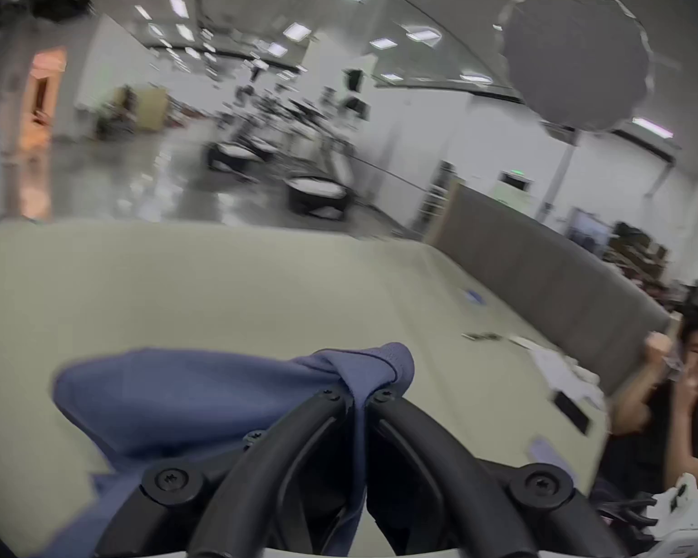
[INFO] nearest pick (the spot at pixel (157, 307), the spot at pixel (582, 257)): spot at pixel (157, 307)
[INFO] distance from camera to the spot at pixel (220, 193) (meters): 2.392
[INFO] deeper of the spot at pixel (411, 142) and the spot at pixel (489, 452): spot at pixel (411, 142)
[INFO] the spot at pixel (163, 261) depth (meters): 0.503
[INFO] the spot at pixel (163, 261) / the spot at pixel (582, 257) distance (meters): 1.205
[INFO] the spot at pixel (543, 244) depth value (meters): 0.737
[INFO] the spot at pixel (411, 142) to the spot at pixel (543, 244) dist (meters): 2.424
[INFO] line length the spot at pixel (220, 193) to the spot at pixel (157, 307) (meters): 2.424
